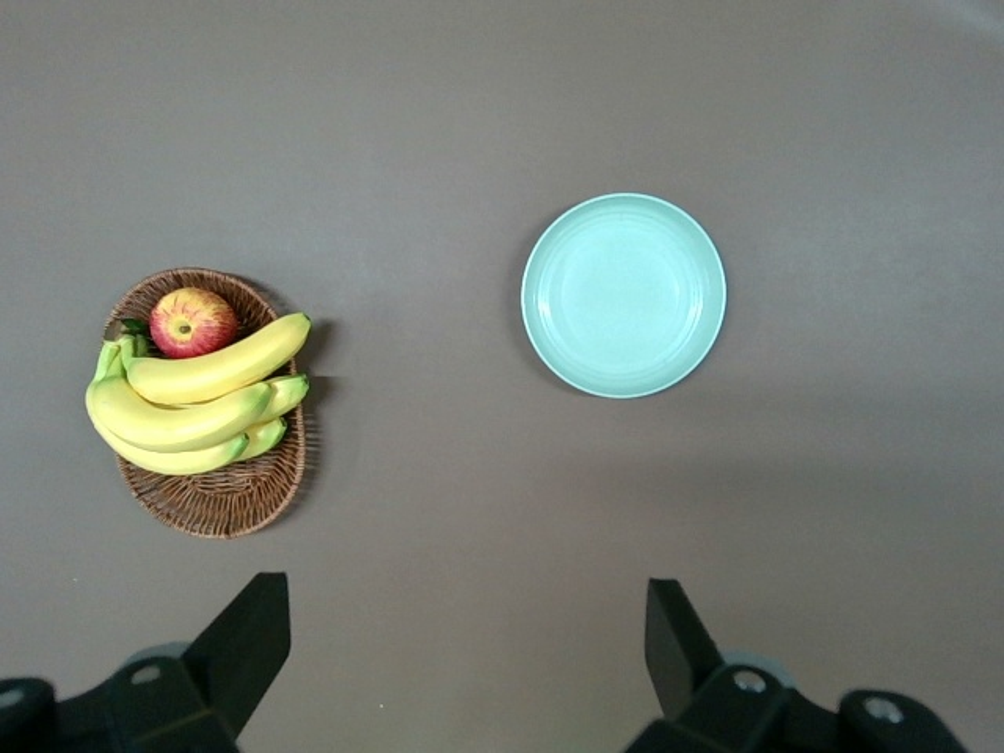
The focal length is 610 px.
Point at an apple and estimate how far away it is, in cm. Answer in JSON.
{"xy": [193, 322], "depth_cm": 57.0}
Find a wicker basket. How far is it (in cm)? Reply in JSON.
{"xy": [221, 488], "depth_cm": 65.4}
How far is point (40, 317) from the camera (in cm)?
64.9
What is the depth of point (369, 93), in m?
0.606
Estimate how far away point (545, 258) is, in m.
0.602
